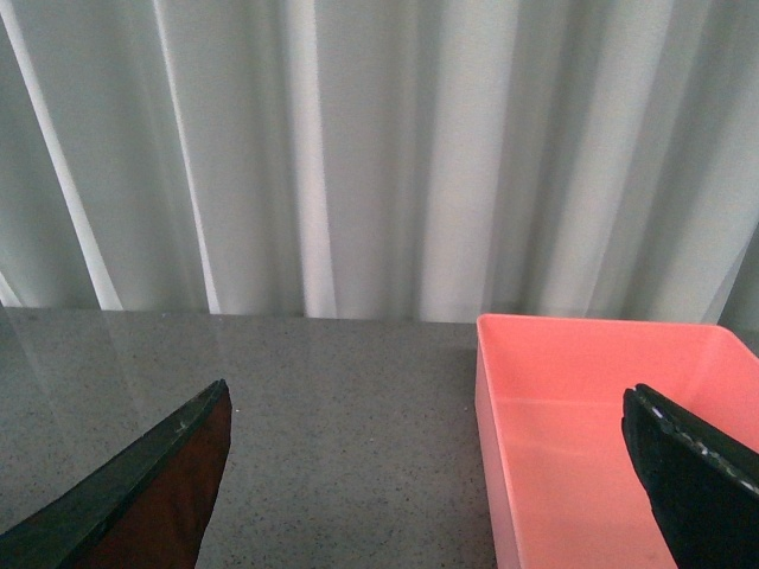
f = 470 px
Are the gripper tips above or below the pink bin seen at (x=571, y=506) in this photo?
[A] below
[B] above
B

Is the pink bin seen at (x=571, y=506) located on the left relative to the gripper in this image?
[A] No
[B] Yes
A

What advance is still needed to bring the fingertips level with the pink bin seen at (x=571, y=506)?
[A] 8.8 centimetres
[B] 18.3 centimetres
B

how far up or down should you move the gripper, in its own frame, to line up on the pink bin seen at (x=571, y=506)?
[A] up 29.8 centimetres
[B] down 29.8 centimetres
B

